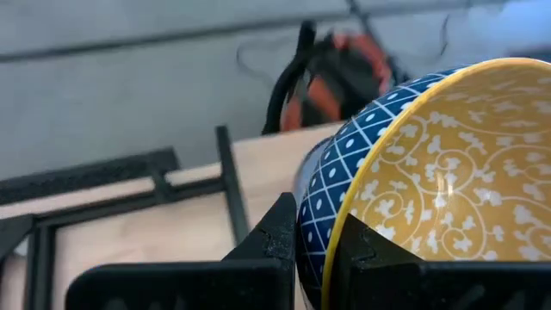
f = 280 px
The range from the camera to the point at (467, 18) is 2032 millimeters.
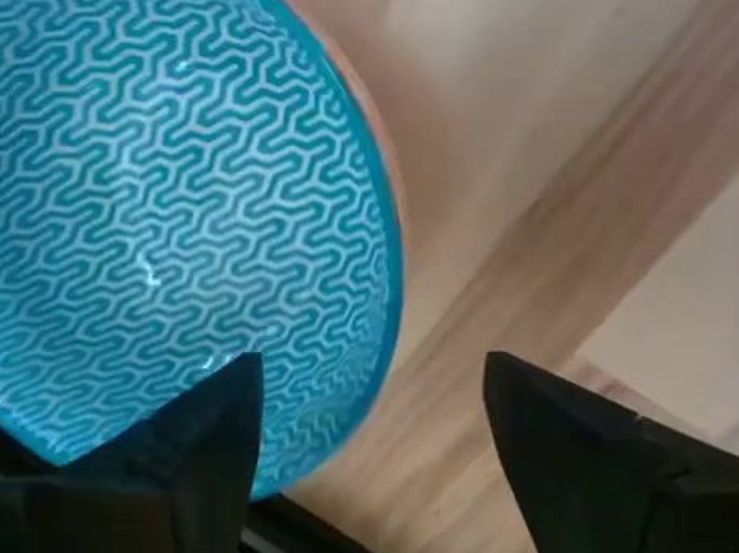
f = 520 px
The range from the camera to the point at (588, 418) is 77 millimeters.
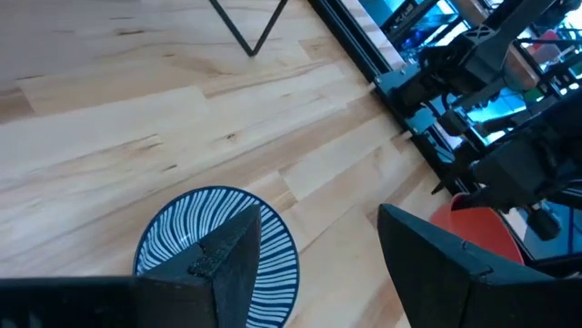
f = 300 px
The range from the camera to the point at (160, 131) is 295 millimeters.
